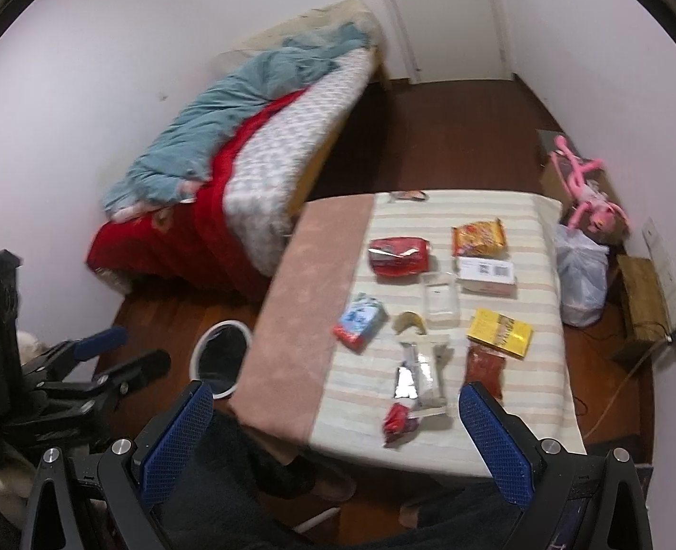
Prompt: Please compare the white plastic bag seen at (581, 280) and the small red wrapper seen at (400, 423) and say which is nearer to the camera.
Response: the small red wrapper

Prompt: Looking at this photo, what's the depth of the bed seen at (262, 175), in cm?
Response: 87.6 centimetres

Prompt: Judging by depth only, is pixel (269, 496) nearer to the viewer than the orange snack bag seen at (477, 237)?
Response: no

